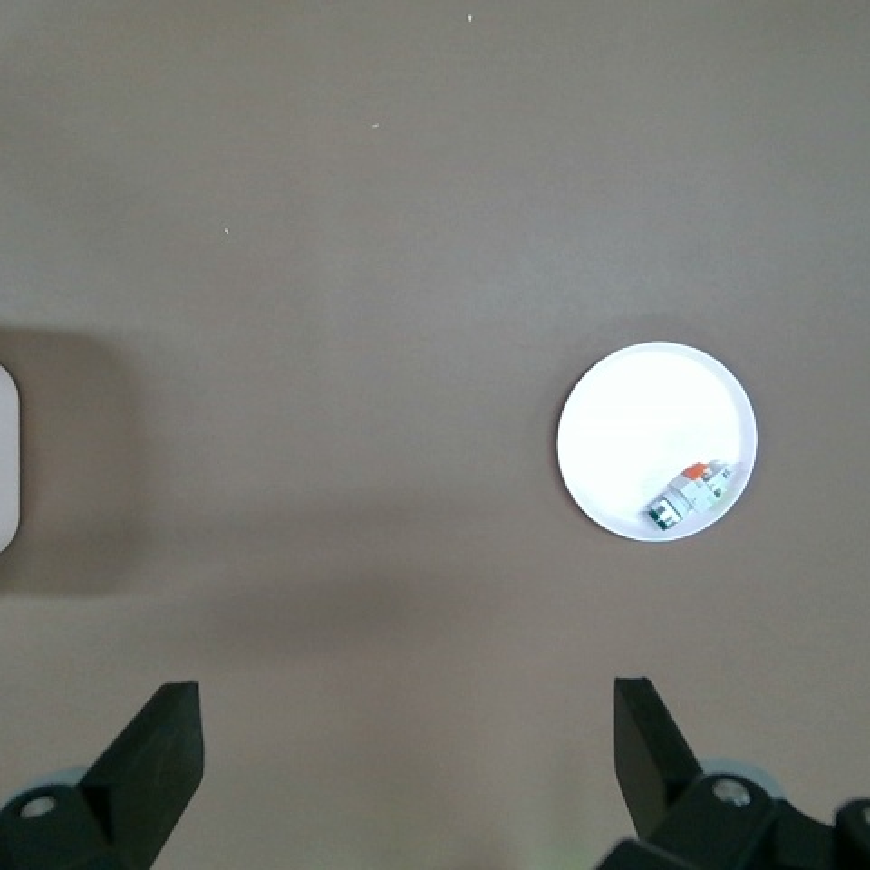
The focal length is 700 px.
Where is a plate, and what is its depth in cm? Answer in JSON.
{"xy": [640, 426], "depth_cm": 65.8}
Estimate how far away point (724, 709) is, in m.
0.69
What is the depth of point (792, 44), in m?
0.63
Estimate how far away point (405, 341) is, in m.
0.66
